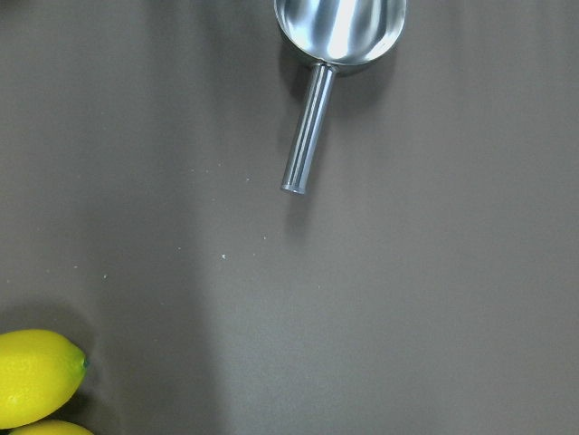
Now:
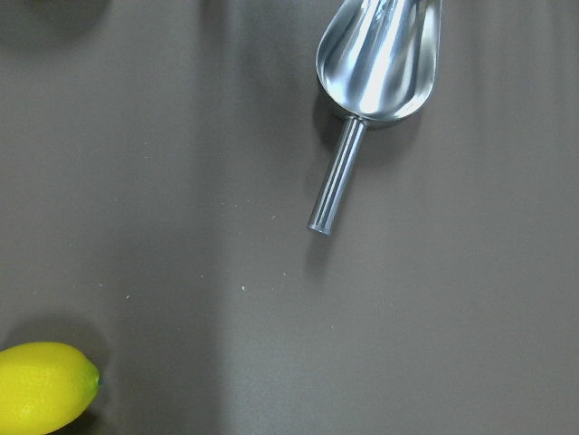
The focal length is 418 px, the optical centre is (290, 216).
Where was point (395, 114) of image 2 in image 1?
[366, 57]
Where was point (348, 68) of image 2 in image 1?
[312, 10]
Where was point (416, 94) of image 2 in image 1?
[387, 32]
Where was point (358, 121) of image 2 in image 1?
[326, 68]
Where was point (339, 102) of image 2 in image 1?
[304, 49]
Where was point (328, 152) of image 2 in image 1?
[298, 105]
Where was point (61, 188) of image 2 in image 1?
[18, 170]
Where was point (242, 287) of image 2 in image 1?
[223, 256]
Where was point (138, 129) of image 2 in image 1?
[93, 98]
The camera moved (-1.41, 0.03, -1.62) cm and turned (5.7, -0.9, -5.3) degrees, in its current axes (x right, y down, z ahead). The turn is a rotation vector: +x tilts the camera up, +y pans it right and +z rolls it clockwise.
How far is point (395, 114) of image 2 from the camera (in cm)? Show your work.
In image 1: (366, 57)
Lens distortion: small
Corrected for the turn = (366, 57) rotated by (-5.7, 0.9, 5.3) degrees = (382, 110)
Shift in x = 382 - 395 = -13 px
Pixels from centre = 382 - 290 = 92 px
Depth = (focal length * move right - pixels from centre * move ahead) / shift = (418 * (-1.41) - 92 * (-1.62)) / (-13) = (-589.38 - (-149.04)) / (-13) = -440.34 / (-13) = 33.9 cm
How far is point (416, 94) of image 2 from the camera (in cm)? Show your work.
In image 1: (387, 32)
Lens distortion: small
Corrected for the turn = (387, 32) rotated by (-5.7, 0.9, 5.3) degrees = (404, 89)
Shift in x = 404 - 416 = -12 px
Pixels from centre = 404 - 290 = 114 px
Depth = (focal length * move right - pixels from centre * move ahead) / shift = (418 * (-1.41) - 114 * (-1.62)) / (-12) = (-589.38 - (-184.68)) / (-12) = -404.7 / (-12) = 33.7 cm
